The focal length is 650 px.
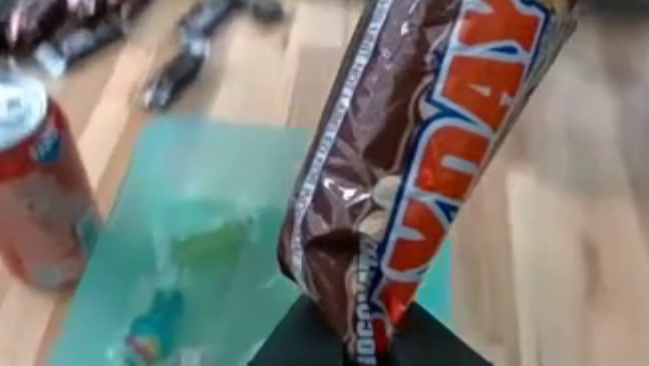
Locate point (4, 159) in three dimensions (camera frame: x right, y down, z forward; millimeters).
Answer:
(-153, -12, 303)

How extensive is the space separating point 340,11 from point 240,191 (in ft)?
0.745

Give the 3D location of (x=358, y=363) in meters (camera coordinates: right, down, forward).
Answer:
(0.004, 0.023, 0.082)

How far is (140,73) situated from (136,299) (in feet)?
0.712

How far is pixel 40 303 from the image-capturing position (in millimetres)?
382

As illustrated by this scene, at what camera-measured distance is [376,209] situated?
0.085 metres

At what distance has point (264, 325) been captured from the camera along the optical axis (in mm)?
377

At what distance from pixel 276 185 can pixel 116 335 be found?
0.148 m

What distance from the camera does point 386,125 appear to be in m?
0.086

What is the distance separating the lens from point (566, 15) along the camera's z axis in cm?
8.8

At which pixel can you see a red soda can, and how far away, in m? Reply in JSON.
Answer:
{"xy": [20, 183], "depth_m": 0.314}

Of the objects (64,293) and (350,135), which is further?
(64,293)

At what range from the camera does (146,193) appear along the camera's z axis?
1.417ft

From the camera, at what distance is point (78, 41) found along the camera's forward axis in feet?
1.724

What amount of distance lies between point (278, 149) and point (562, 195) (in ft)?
0.666

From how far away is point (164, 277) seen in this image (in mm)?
389

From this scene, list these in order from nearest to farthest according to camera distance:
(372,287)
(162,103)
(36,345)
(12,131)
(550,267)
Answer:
1. (372,287)
2. (12,131)
3. (36,345)
4. (550,267)
5. (162,103)
